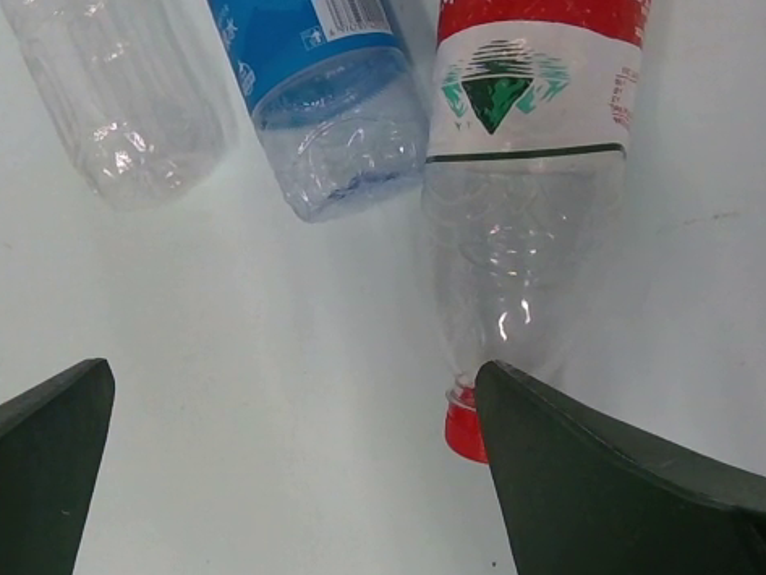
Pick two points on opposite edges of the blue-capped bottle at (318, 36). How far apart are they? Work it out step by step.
Physical size ≈ 5.8 cm
Edges: (234, 68), (386, 11)
Apparent size = √((386 − 234)² + (68 − 11)²) = 162 px
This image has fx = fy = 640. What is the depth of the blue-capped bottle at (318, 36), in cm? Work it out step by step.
Distance from the camera = focal length × physical size ÷ apparent size = 640 × 5.8 ÷ 162 = 22.9 cm
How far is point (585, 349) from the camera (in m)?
0.236
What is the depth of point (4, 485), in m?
0.096
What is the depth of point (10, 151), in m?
0.400
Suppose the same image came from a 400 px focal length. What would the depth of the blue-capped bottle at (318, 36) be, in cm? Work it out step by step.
Distance from the camera = focal length × physical size ÷ apparent size = 400 × 5.8 ÷ 162 = 14.3 cm
